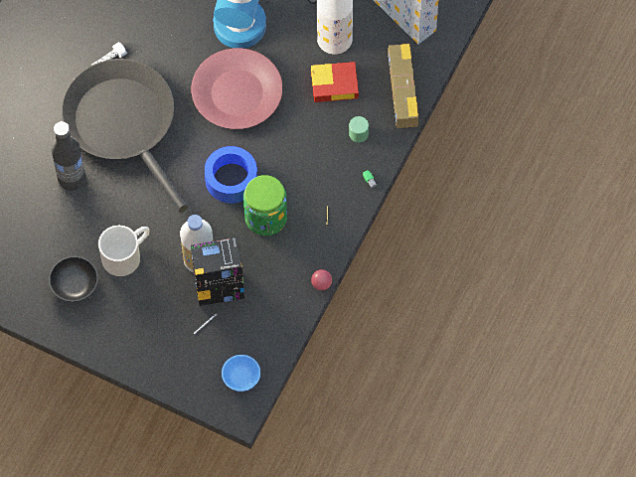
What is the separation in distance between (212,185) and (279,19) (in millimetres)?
447

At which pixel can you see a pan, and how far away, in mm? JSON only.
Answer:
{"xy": [121, 113], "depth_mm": 5536}

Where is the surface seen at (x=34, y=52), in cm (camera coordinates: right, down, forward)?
(-61.4, -40.3, 560.4)

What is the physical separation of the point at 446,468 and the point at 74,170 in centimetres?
118.0

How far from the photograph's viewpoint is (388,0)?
5.58 meters

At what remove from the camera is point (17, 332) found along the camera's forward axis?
17.495 feet

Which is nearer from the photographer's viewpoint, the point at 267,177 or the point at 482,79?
the point at 267,177

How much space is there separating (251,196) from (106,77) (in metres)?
0.48

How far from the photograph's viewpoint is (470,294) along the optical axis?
611.3 cm

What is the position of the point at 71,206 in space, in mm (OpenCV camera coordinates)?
(-520, -68, 5451)

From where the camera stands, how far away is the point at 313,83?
5.54 metres

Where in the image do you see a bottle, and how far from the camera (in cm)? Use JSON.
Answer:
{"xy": [68, 159], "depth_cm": 533.6}

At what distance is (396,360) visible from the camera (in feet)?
19.83

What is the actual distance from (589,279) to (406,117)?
863 mm

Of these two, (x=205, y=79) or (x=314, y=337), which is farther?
(x=314, y=337)

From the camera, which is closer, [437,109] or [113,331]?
[113,331]

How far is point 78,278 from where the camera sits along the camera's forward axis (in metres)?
5.38

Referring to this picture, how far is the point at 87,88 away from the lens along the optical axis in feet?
18.23

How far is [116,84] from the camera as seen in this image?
18.258ft
